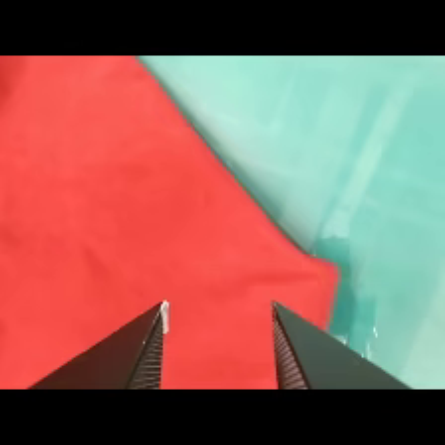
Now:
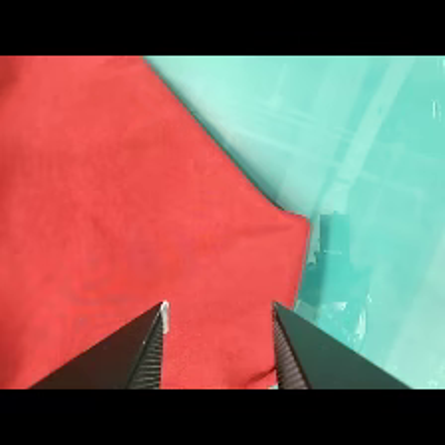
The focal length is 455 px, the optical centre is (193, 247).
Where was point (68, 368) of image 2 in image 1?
on the gripper
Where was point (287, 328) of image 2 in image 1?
on the gripper
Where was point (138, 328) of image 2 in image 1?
on the gripper
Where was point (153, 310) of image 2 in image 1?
on the gripper
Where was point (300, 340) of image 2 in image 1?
on the gripper
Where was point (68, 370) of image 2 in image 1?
on the gripper
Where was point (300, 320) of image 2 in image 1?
on the gripper
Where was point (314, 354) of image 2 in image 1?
on the gripper
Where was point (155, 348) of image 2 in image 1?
on the gripper
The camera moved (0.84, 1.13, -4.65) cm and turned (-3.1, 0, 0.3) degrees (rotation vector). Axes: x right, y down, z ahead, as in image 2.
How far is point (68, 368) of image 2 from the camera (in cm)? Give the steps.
Match in image 1: it moves with the camera, so can't triangulate
Estimated depth ≈ 11.5 cm
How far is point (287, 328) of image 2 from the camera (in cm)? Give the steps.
Match in image 1: it moves with the camera, so can't triangulate
Estimated depth ≈ 13.9 cm
